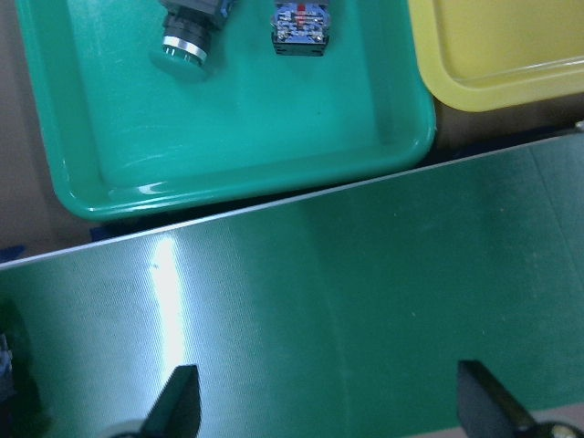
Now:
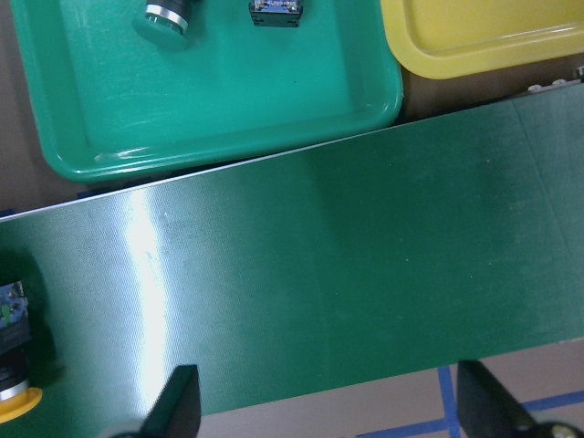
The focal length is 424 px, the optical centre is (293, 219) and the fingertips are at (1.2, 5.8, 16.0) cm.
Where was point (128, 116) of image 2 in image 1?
[143, 149]
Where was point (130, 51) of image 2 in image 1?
[146, 82]
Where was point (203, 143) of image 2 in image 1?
[221, 179]
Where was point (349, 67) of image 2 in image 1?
[377, 97]
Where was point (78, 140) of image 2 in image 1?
[91, 176]
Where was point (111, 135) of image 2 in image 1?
[126, 169]
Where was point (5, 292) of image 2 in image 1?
out of view
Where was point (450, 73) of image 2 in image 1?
[485, 105]
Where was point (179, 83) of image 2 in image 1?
[197, 115]
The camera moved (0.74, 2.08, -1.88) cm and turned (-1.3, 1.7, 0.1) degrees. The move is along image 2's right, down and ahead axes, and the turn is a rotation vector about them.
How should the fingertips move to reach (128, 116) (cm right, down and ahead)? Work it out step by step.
In image 1: (143, 149)
Lens distortion: small
Without the rotation = (143, 149) rotated by (1.3, -1.7, -0.1) degrees = (128, 139)
Parallax in y = 139 - 116 = 23 px
Pixels from centre = 139 - 219 = -80 px
Depth = (focal length × move down - pixels from centre × move ahead) / parallax = (424 × 2.08 - (-80) × (-1.88)) / 23 = (881.92 - 150.4) / 23 = 731.52 / 23 = 31.8 cm
Right of the camera = (x - centre x) × depth / focal length = (128 - 293) × 31.8 / 424 = -12.4 cm
Down from the camera = (y - centre y) × depth / focal length = (116 - 219) × 31.8 / 424 = -7.7 cm
Offset = (right, down, depth) - fingertips = (-12.4, -7.7, 31.8) - (1.2, 5.8, 16.0) = (-13.6, -13.5, 15.8) cm
Between the fingers? no
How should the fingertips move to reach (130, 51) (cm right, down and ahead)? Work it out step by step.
In image 1: (146, 82)
Lens distortion: small
Without the rotation = (146, 82) rotated by (1.3, -1.7, -0.1) degrees = (130, 70)
Parallax in y = 70 - 51 = 19 px
Pixels from centre = 70 - 219 = -149 px
Depth = (focal length × move down - pixels from centre × move ahead) / parallax = (424 × 2.08 - (-149) × (-1.88)) / 19 = (881.92 - 280.12) / 19 = 601.8 / 19 = 31.7 cm
Right of the camera = (x - centre x) × depth / focal length = (130 - 293) × 31.7 / 424 = -12.2 cm
Down from the camera = (y - centre y) × depth / focal length = (51 - 219) × 31.7 / 424 = -12.6 cm
Offset = (right, down, depth) - fingertips = (-12.2, -12.6, 31.7) - (1.2, 5.8, 16.0) = (-13.4, -18.4, 15.7) cm
Between the fingers? no
